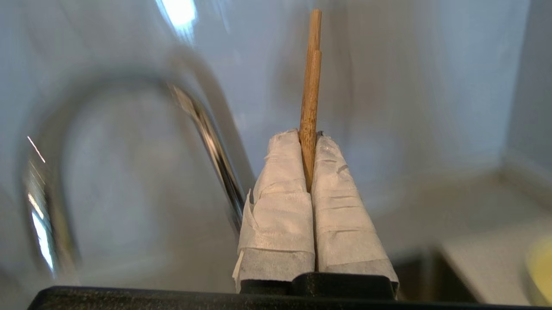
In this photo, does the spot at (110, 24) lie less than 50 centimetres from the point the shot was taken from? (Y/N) Y
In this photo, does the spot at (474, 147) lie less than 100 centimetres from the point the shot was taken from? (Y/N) Y
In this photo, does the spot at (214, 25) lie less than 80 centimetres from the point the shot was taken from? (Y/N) Y
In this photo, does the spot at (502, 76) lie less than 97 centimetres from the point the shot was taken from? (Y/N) Y
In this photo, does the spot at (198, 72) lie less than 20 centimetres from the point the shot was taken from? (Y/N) N
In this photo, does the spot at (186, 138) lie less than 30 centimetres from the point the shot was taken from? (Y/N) N
